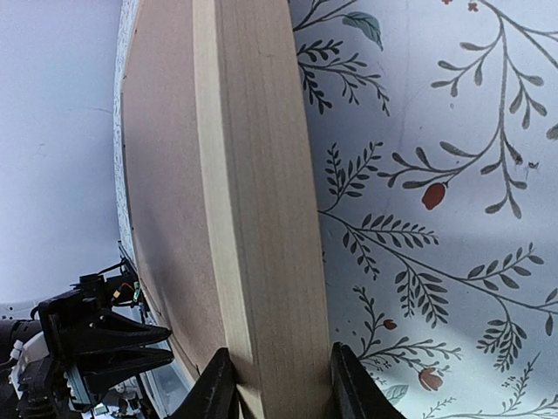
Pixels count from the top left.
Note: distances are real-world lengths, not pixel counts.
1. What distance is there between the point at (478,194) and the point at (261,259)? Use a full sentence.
The distance from the point at (478,194) to the point at (261,259) is 7.5 cm.
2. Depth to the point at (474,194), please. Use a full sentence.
The distance between the lens and the point at (474,194) is 8.7 cm.
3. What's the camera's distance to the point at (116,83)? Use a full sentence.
The estimated depth of the point at (116,83) from the camera is 61.3 cm.
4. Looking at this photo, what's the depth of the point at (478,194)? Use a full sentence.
The point at (478,194) appears at a camera distance of 8.6 cm.
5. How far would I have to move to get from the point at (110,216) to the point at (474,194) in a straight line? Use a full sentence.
Going straight from the point at (110,216) to the point at (474,194) covers 85.1 cm.
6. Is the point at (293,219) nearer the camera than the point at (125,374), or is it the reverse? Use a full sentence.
For the point at (293,219) versus the point at (125,374), closer to the camera is the point at (293,219).
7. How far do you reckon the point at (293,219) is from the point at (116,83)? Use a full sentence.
A straight line from the point at (293,219) to the point at (116,83) would be 74.3 cm long.
